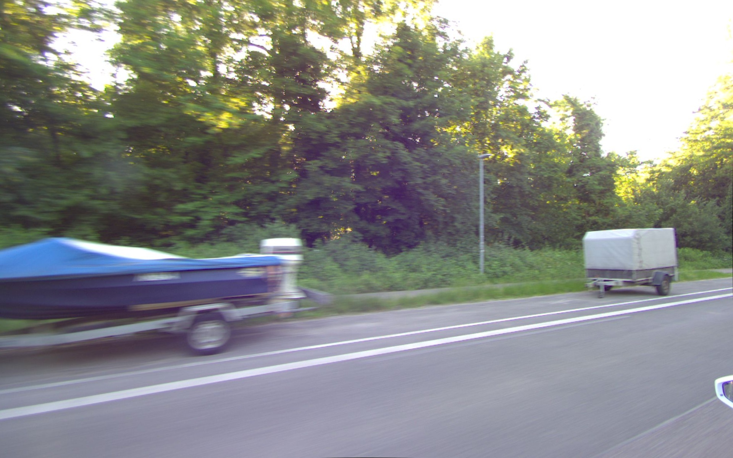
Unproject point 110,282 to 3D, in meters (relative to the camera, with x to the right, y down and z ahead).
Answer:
(-3.29, 0.62, 4.77)

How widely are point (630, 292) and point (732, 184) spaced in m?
32.8

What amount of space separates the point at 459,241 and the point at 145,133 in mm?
14697

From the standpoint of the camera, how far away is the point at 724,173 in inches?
1453

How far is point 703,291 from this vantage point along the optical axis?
11.7m

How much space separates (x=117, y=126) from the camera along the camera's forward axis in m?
13.8

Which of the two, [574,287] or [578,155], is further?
[578,155]

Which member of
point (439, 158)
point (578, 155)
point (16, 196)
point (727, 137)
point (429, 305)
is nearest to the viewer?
point (429, 305)

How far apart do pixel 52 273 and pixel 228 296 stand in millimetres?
2116

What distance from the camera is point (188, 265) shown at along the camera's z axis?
5149 millimetres

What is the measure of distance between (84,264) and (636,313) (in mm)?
9812

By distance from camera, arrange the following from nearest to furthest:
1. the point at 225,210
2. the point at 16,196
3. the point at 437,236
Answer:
the point at 16,196, the point at 225,210, the point at 437,236

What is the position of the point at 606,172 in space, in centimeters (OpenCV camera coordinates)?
(1629, -388, 2576)

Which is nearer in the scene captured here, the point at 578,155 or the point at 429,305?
the point at 429,305

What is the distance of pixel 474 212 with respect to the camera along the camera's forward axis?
20.5 m

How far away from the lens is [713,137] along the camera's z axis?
3176cm

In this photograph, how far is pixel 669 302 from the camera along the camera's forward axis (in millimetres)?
9402

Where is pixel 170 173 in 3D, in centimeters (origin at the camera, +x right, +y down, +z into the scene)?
(-736, -206, 1389)

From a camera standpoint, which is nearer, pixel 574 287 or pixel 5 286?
pixel 5 286

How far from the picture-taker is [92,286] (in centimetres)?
469

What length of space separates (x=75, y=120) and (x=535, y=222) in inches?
988

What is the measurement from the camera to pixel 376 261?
14343 mm

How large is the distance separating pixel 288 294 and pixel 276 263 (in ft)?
3.44
